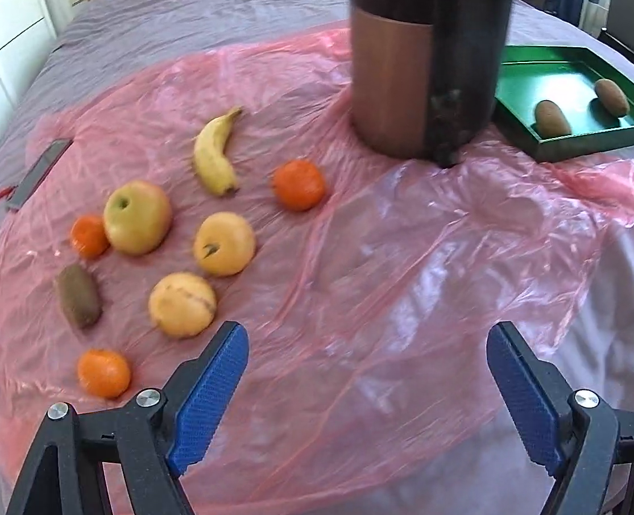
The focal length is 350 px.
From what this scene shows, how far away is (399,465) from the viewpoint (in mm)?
178

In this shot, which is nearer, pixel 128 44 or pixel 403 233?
pixel 403 233

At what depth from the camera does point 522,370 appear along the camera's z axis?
0.08 m

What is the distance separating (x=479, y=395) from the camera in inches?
7.49

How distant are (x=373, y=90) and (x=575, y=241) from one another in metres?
0.23

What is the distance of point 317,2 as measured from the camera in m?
0.64

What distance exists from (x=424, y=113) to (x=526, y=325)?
0.672ft

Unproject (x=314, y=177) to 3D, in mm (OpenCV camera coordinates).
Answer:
(-3, -70, 303)

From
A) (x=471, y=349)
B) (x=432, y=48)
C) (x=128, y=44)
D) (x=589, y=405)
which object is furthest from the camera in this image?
(x=128, y=44)

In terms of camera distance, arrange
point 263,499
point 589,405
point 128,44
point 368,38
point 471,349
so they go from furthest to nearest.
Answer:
point 128,44 > point 368,38 > point 471,349 > point 263,499 > point 589,405

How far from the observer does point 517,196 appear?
10.02 inches

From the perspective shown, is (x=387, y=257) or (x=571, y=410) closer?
(x=571, y=410)

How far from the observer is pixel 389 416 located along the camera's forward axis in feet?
0.63

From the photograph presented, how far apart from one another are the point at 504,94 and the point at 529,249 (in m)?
0.25

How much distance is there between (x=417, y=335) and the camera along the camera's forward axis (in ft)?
0.71

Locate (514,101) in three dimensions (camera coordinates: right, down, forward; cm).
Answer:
(24.1, -19.3, 35.2)

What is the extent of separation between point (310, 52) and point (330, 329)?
1.298 ft

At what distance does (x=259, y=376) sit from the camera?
224mm

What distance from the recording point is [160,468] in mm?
56

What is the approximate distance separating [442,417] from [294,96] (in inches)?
14.22

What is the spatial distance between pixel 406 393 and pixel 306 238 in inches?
5.66

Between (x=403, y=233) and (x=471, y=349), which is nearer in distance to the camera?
(x=471, y=349)

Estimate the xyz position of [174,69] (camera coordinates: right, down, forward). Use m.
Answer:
(-0.229, -0.281, 0.451)
